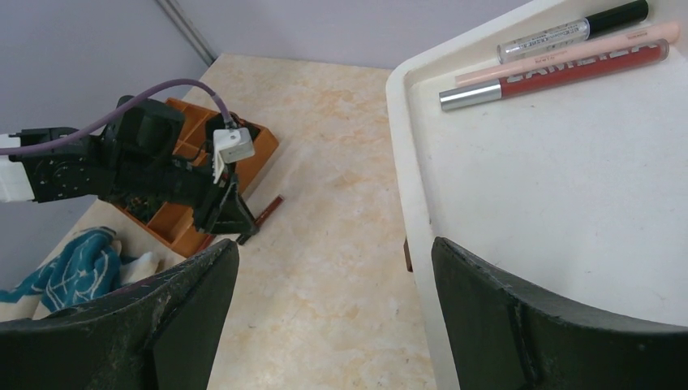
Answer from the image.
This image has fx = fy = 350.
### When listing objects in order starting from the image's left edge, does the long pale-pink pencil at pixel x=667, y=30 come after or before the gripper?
After.

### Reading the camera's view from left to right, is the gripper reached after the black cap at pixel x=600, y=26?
No.

